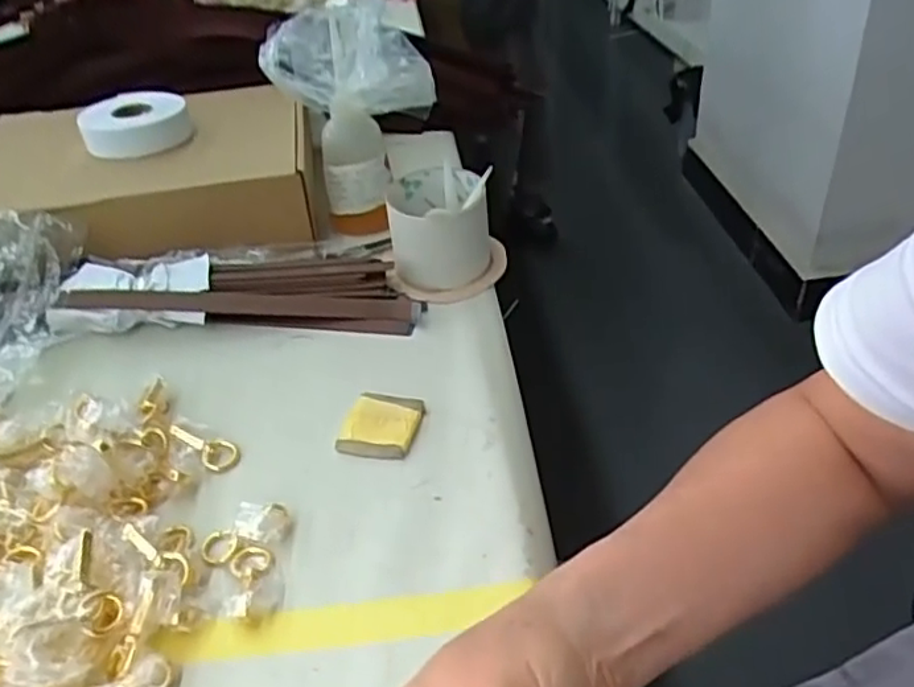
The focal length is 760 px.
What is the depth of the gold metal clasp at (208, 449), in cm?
48.5
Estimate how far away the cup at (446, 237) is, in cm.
62.4
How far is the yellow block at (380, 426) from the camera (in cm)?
49.4
